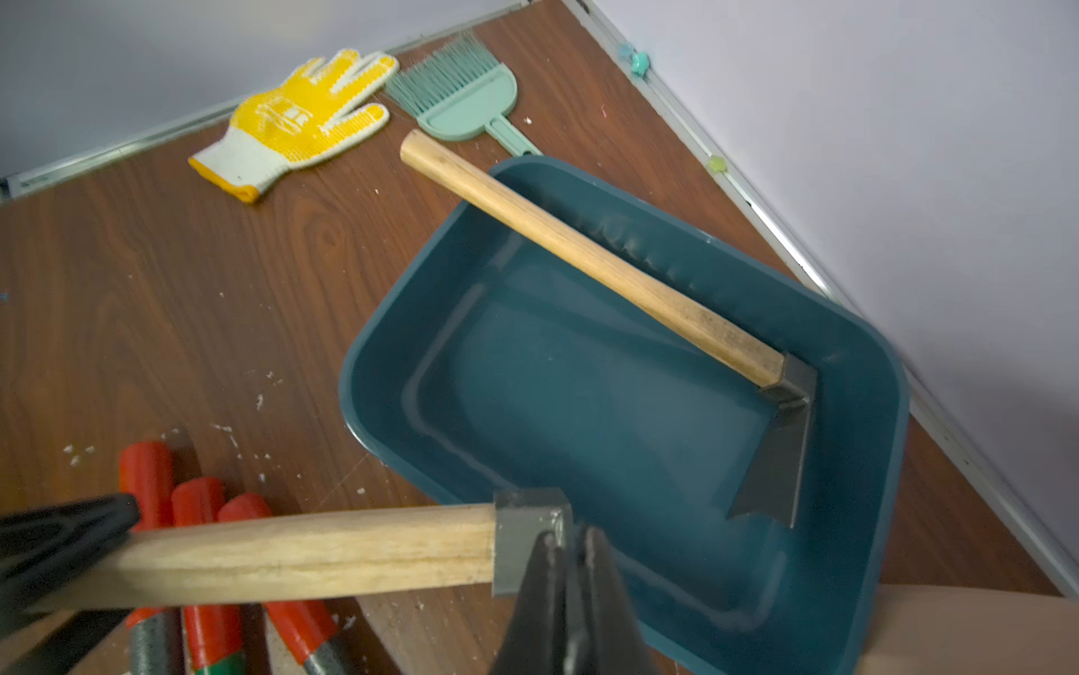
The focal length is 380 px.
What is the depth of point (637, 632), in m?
0.063
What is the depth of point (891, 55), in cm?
26.4
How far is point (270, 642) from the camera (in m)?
0.256
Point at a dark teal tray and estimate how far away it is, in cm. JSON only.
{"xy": [511, 381], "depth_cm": 32.2}
